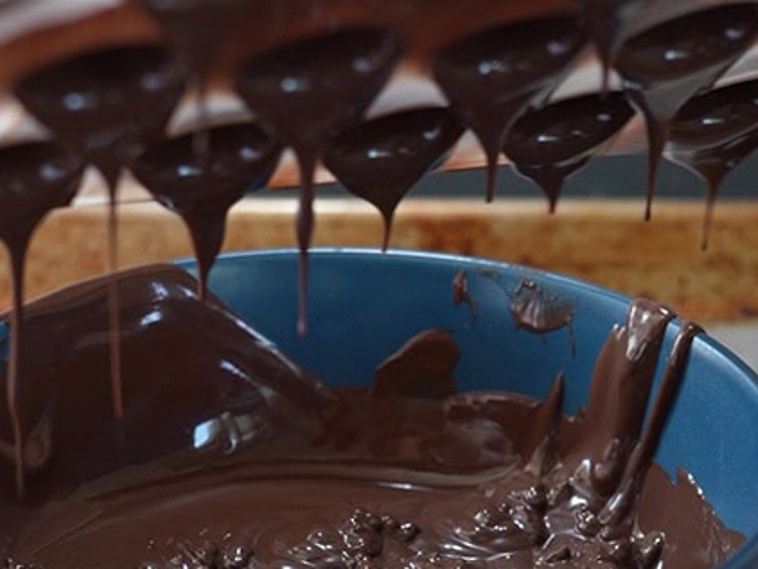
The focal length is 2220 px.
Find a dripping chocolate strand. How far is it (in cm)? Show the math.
Pixel: (315, 105)
Endpoints: (300, 331), (333, 33)
Size in pixels = √((333 - 300)² + (331 - 33)²) = 300 px
True size ≈ 6.0 cm
Depth = focal length · true size / size in pixels = 2220 · 6.0 / 300 = 44.4 cm
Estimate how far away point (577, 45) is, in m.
0.461
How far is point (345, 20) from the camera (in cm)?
42.9
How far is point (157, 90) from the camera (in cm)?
43.5
